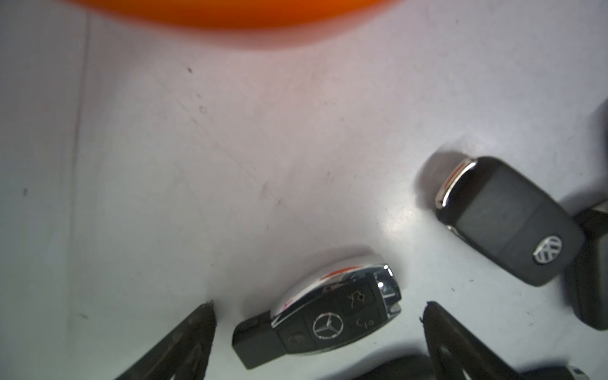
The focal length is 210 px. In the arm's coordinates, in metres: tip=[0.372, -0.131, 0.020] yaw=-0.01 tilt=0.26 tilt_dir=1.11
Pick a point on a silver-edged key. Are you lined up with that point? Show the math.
Silver-edged key: pixel (326, 315)
Spot straight below the gripper: (312, 310)
Gap right in the image: about 0.005 m
Gap up in the image: about 0.003 m
Image right, in the arm's axes = (cos(yaw), sin(yaw)) = (cos(-0.01), sin(-0.01)) = (1.000, -0.010)
Image up, in the arm's axes = (-sin(yaw), cos(yaw)) = (0.010, 1.000)
Move = gap right * image right + gap up * image up = 0.005 * (1.000, -0.010) + 0.003 * (0.010, 1.000) = (0.005, 0.003) m
New position = tip + move = (0.372, -0.131) + (0.005, 0.003) = (0.377, -0.128) m
Distance to move = sqrt(0.005^2 + 0.003^2) = 0.006 m
Lined up (within 0.02 m)? 0.006 < 0.02, so yes
